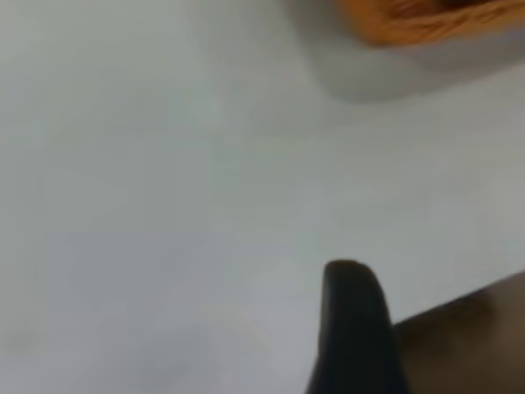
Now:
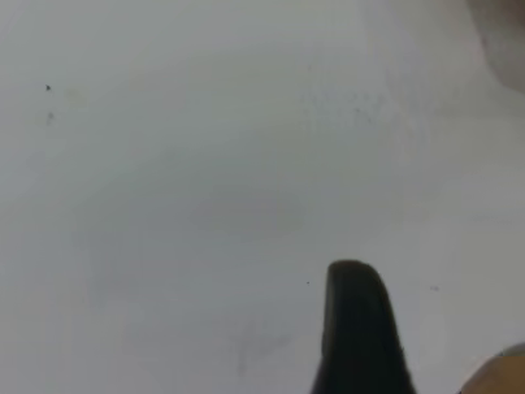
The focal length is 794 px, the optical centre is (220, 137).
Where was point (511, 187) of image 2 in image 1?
[354, 193]
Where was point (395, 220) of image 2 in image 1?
[262, 245]
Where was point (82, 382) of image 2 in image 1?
out of view
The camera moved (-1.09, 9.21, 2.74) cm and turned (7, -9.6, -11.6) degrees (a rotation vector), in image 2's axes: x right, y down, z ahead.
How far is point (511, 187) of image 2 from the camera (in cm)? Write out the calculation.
Match in image 1: (354, 193)
Lens distortion: small
Corrected for the turn = (354, 193) rotated by (-7, 9.6, 11.6) degrees = (474, 338)
Disparity in y = 338 - 187 = 151 px
Pixels from centre = 338 - 137 = 201 px
Depth = (focal length * move down - pixels from centre * move ahead) / disparity = (794 * 9.21 - 201 * 2.74) / 151 = (7312.74 - 550.74) / 151 = 6762 / 151 = 44.8 cm
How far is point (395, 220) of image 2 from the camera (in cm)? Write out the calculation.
Match in image 1: (262, 245)
Lens distortion: small
Corrected for the turn = (262, 245) rotated by (-7, 9.6, 11.6) degrees = (366, 369)
Disparity in y = 369 - 220 = 149 px
Pixels from centre = 369 - 137 = 232 px
Depth = (focal length * move down - pixels from centre * move ahead) / disparity = (794 * 9.21 - 232 * 2.74) / 149 = (7312.74 - 635.68) / 149 = 6677.06 / 149 = 44.8 cm
